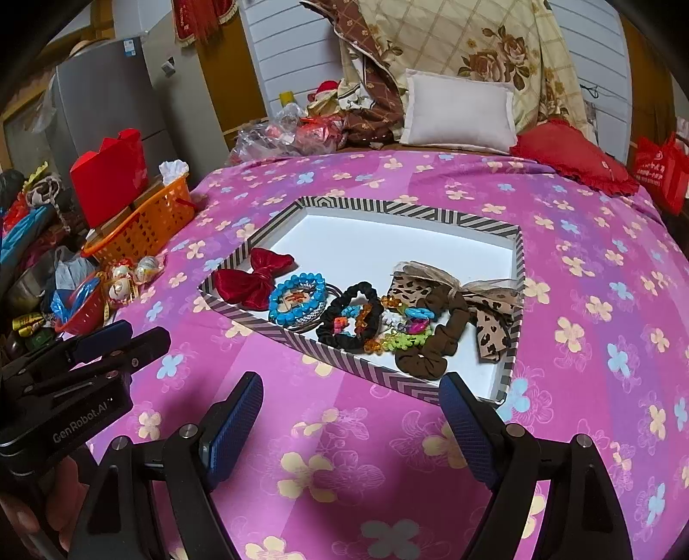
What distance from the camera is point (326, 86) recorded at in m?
0.840

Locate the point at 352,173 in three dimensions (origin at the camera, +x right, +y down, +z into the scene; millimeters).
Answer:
(12, -298, 544)

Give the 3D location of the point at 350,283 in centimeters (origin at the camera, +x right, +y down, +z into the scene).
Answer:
(0.4, -2.5, 29.3)

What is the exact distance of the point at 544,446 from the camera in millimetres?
61

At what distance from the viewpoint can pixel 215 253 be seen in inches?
16.10

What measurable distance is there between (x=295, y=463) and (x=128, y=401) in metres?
0.132

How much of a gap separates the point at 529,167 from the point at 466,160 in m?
0.158

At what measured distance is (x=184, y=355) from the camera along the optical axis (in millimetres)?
267

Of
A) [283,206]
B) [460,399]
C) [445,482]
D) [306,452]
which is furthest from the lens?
[283,206]

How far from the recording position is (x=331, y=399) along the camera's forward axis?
207 millimetres

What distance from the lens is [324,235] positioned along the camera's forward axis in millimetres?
368

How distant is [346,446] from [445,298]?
147 millimetres

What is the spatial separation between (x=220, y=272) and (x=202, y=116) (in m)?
1.509

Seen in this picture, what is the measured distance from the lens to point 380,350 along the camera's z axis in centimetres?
22.4

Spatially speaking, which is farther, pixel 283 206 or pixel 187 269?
pixel 283 206

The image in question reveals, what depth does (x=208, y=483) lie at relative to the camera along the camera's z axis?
0.057 metres

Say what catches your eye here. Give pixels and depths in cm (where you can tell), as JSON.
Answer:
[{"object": "orange basket", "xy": [147, 224], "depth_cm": 44.5}, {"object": "brown scrunchie", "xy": [435, 349], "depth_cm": 19.7}, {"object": "red velvet bow", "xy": [252, 278], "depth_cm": 29.8}, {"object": "blue bead bracelet", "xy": [297, 300]}, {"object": "striped-rim tray", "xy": [370, 371], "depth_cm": 18.9}, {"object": "leopard-print bow", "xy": [491, 315], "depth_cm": 19.4}]

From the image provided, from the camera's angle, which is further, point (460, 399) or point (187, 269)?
point (187, 269)
